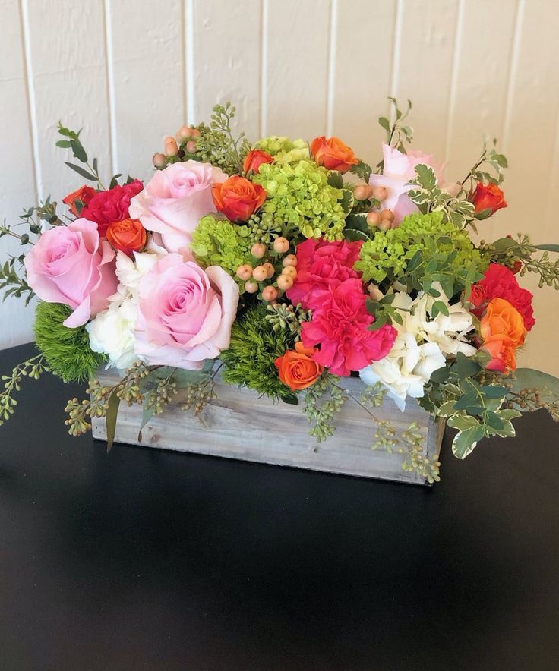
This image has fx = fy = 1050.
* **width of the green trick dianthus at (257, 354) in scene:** 2.5 inches
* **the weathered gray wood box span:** 10.9 inches
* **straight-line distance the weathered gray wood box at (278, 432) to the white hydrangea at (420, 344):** 5.9 inches
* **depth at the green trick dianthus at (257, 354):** 30.3 inches
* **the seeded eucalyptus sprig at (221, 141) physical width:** 2.2 inches
